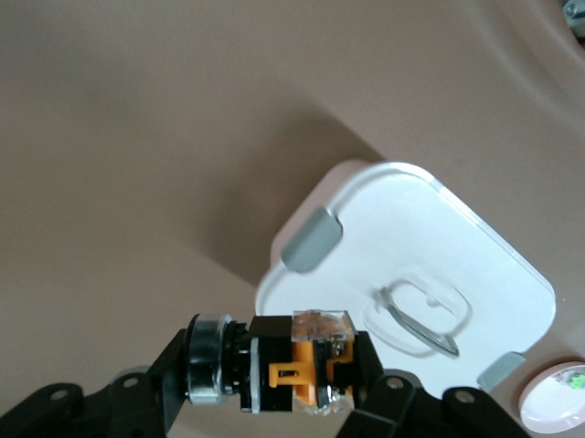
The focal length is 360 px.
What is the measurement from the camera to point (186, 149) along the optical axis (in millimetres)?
438

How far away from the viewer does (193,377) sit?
0.436 ft

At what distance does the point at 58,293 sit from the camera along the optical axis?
1.604 ft

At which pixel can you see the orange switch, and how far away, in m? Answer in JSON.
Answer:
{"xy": [297, 360], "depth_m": 0.131}

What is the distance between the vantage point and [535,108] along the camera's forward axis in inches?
18.65

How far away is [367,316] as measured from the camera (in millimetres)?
383

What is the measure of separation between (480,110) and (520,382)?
550 mm

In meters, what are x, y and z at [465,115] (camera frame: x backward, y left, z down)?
(-0.466, -0.225, -0.143)

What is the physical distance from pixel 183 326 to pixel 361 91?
0.418 m

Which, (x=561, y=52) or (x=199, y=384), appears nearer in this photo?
(x=199, y=384)

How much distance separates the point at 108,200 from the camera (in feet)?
1.473

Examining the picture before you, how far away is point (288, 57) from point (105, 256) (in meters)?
0.352

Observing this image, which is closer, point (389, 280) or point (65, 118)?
point (389, 280)

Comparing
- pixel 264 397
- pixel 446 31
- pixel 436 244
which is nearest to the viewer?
pixel 264 397

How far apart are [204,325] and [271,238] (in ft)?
1.168

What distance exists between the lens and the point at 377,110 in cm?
45.0

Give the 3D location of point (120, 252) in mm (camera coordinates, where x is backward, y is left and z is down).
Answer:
(-477, 237, 40)

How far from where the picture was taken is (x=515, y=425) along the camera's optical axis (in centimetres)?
9.2
